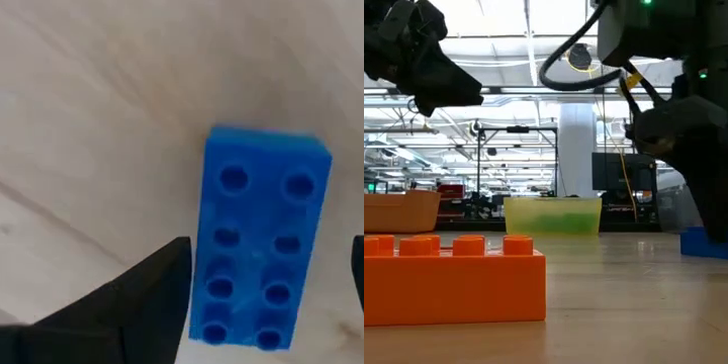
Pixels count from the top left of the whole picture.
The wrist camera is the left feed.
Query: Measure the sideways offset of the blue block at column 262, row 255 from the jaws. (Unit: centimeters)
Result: left 0.3
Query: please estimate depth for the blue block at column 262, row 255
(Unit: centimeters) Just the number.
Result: 10.2
